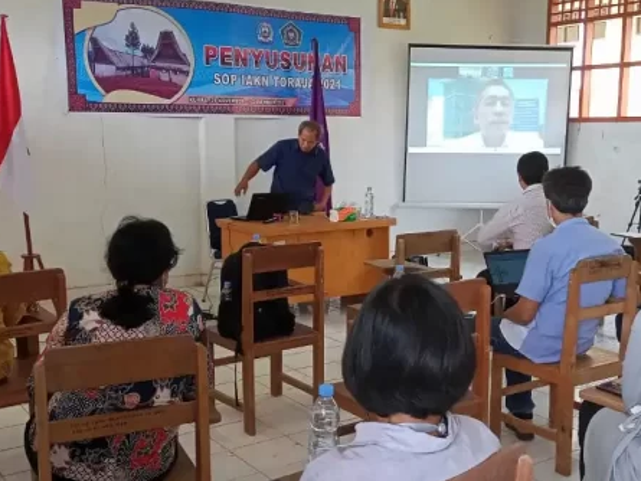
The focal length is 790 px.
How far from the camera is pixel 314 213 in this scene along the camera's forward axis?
534cm

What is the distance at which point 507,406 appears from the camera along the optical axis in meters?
3.42

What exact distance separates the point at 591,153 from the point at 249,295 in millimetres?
5116

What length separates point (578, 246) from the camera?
2861mm

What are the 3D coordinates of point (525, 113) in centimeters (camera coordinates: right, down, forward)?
(192, -119, 738)

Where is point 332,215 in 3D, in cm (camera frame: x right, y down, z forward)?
(8, -17, 523)

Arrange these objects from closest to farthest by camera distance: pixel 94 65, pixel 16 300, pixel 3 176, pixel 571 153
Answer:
pixel 16 300, pixel 3 176, pixel 94 65, pixel 571 153

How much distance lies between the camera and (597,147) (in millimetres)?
7309

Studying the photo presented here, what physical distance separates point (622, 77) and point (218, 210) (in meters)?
3.89

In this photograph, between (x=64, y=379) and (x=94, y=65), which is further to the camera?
(x=94, y=65)

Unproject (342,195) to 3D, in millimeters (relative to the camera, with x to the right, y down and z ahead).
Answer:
(201, -416, 7281)

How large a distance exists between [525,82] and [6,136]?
4641mm

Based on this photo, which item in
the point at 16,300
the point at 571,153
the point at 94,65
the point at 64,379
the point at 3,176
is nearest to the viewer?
the point at 64,379

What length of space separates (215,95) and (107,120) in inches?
35.0

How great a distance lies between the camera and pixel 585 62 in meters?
7.39

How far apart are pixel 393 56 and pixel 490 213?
5.96ft

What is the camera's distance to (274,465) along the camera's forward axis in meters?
3.02

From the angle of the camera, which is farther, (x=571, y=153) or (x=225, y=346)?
(x=571, y=153)

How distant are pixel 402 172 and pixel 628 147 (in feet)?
6.75

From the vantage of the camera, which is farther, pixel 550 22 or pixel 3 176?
pixel 550 22

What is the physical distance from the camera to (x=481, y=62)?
7293 mm

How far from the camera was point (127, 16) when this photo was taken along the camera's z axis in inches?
232

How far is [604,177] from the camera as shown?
7.29 m
